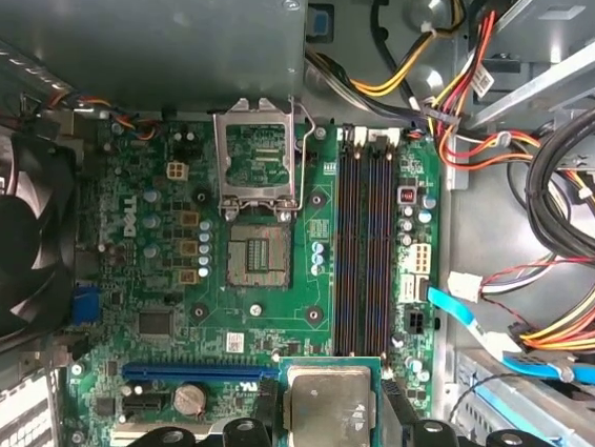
The distance from the camera to the green motherboard located at (164, 293) is 26.9 centimetres.
From the viewpoint of this photo, the cpu located at (328, 407) is 15.0 centimetres away.
The photo places the surface at (21, 76) at a depth of 21.3 centimetres.
The depth of the surface at (570, 334) is 21.5 centimetres.
The camera depth at the surface at (510, 358) is 22.6 centimetres.
From the surface at (510, 358) to the cpu located at (328, 407) it is 13.1 centimetres.
The camera depth at the surface at (428, 104) is 24.2 centimetres.
